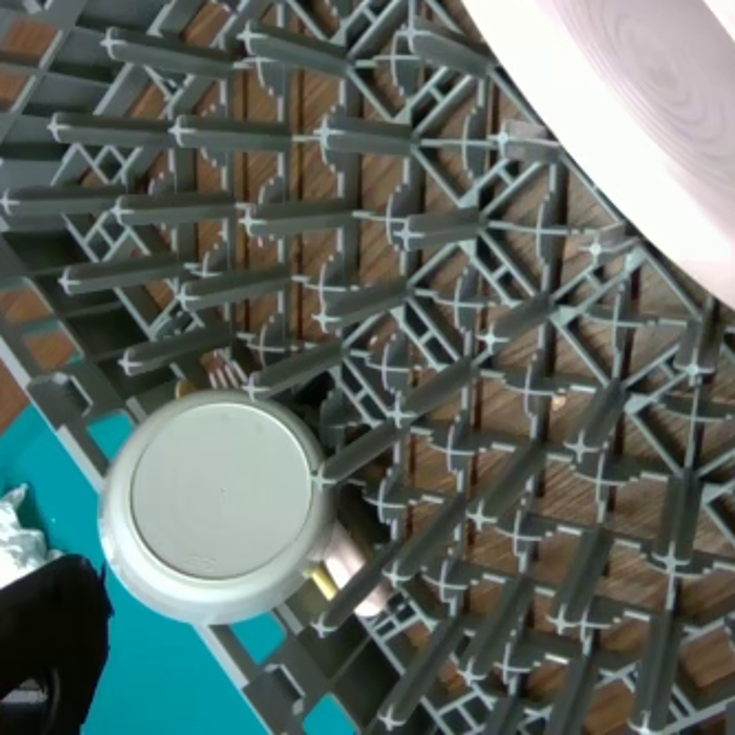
offset from gripper axis to the pink plate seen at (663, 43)	right by 0.084 m, up by 0.059 m
the pink plate range from camera	0.272 m
